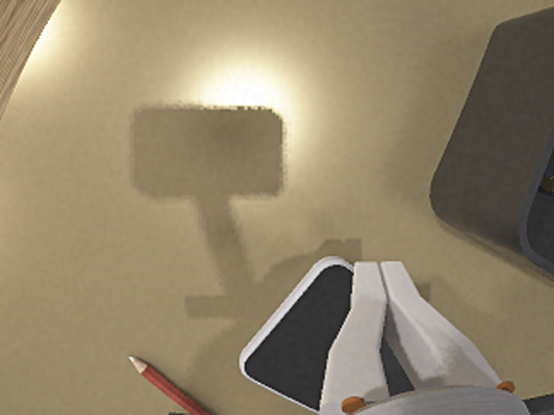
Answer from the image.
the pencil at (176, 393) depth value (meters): 0.174
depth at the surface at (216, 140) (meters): 0.158
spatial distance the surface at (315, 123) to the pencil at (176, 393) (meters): 0.151
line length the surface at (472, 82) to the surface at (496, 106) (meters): 0.032
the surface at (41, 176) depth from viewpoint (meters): 0.151
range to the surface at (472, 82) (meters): 0.166
